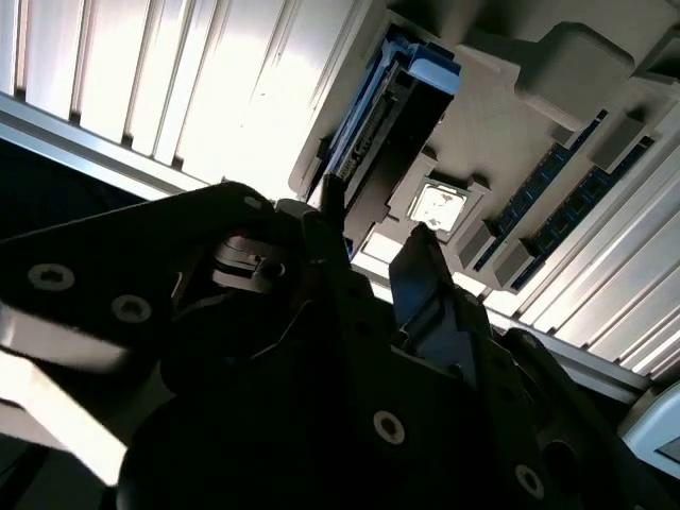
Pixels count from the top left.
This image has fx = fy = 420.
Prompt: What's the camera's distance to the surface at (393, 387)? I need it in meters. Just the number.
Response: 0.073

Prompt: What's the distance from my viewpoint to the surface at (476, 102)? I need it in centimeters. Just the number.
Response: 28.4

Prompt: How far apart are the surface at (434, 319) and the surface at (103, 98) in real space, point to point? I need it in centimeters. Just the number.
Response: 29.8

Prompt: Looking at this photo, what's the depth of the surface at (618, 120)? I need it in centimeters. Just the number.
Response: 28.4

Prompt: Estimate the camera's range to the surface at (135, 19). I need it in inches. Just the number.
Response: 10.8

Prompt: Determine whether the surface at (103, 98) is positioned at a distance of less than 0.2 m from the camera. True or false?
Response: False.

